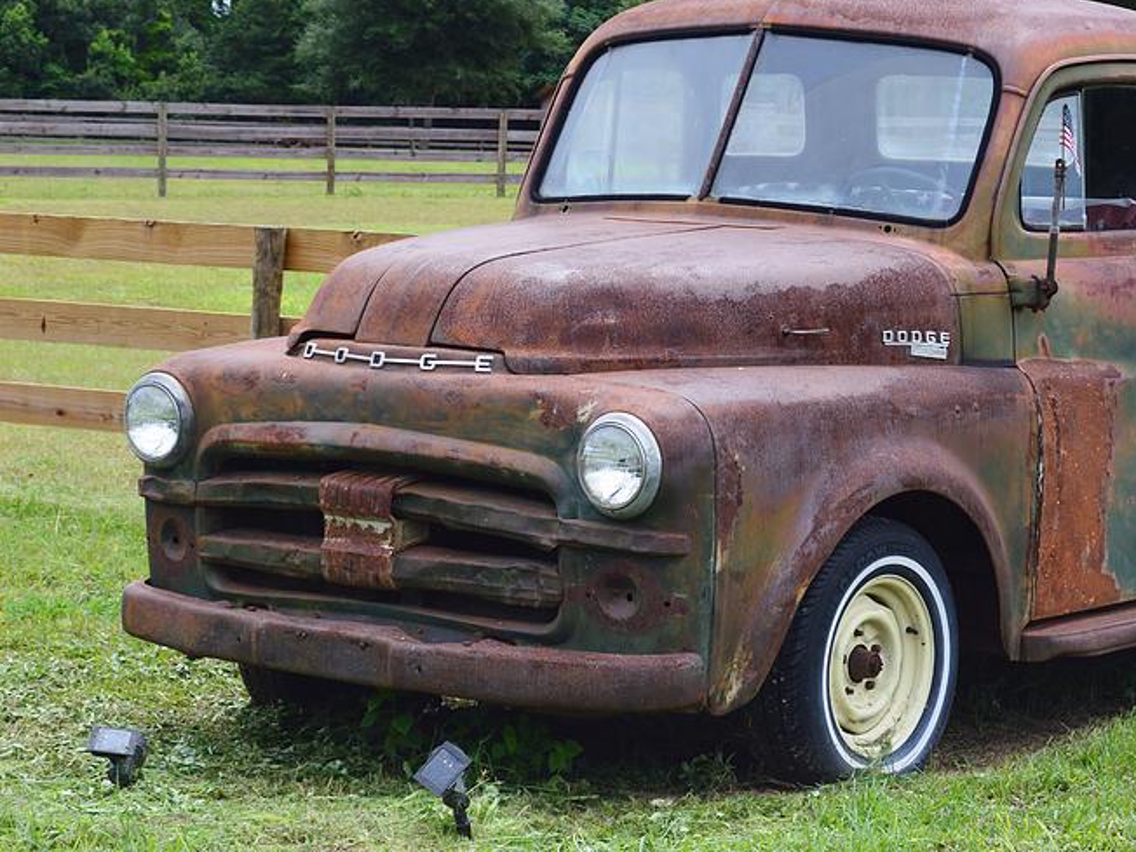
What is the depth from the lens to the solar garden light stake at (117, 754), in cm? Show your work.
Edge pixels: (117, 727), (117, 786)
True size across the line of sight ≈ 13.6 cm
Apparent size = 786 - 727 = 59 px
Focal length ≈ 2160 px
Distance from the camera = focal length * true size / apparent size = 2160 * 13.6 / 59 = 497.9 cm
